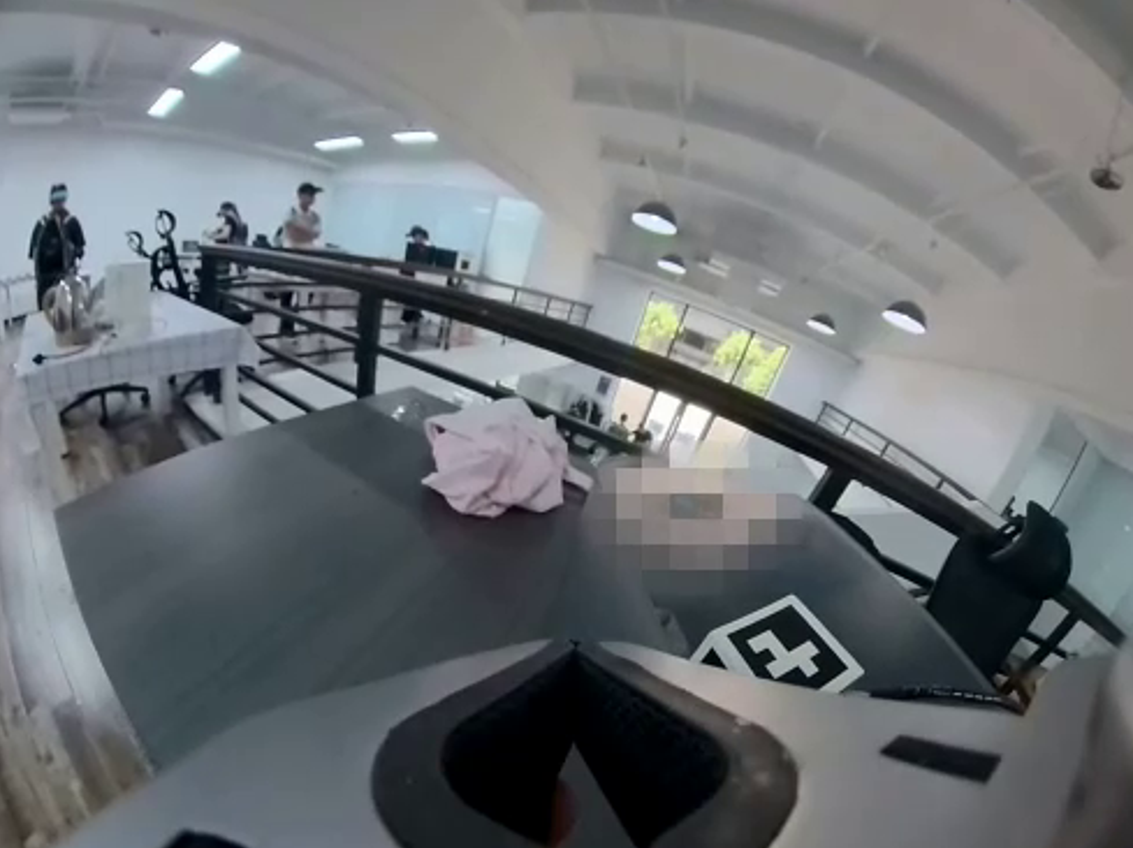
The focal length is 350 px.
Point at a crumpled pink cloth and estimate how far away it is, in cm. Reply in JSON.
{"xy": [499, 459], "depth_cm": 53.6}
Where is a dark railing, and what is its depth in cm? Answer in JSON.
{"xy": [751, 404], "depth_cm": 76.1}
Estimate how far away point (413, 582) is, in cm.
38.4
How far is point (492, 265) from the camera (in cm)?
475.0
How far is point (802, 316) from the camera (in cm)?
558.3
